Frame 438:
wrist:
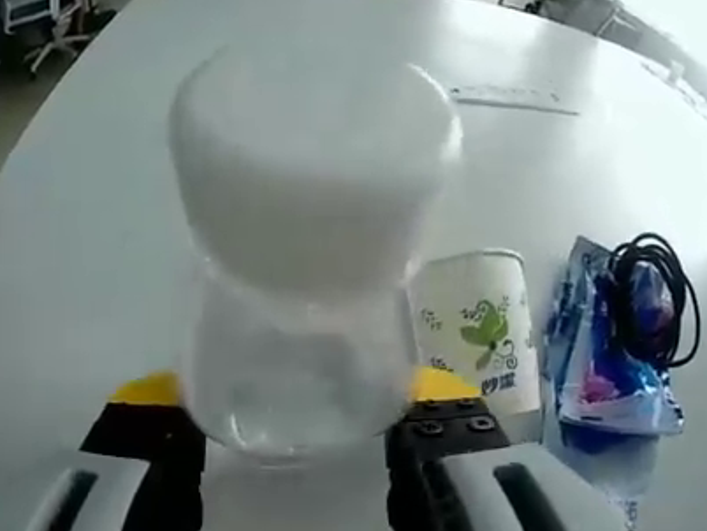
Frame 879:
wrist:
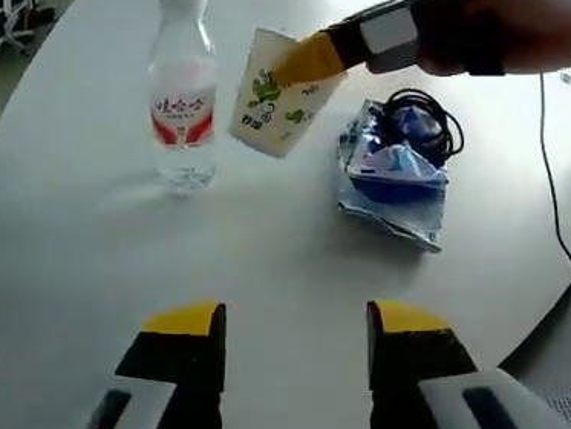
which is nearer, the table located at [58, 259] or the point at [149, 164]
the table located at [58, 259]
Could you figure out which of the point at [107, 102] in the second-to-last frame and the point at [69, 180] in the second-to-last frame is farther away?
the point at [107, 102] in the second-to-last frame
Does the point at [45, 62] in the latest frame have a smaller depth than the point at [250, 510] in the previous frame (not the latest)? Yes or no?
no
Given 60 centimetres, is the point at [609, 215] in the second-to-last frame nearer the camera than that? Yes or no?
yes
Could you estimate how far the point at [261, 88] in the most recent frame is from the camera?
20.4 centimetres
